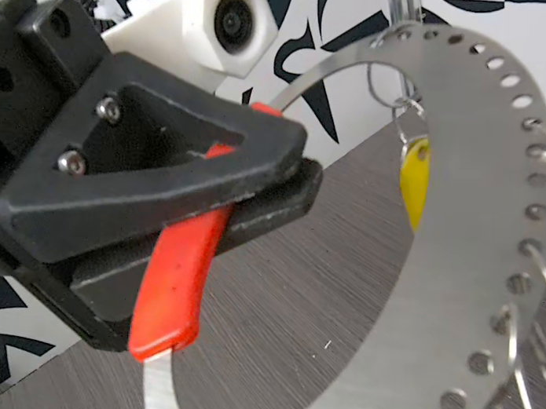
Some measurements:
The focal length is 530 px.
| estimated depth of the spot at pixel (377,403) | 8.7 centimeters. |
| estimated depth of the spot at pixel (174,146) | 17.4 centimeters. |
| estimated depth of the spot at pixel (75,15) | 17.0 centimeters. |
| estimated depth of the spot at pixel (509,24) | 68.1 centimeters. |
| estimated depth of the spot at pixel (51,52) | 16.3 centimeters. |
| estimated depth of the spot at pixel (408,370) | 8.9 centimeters. |
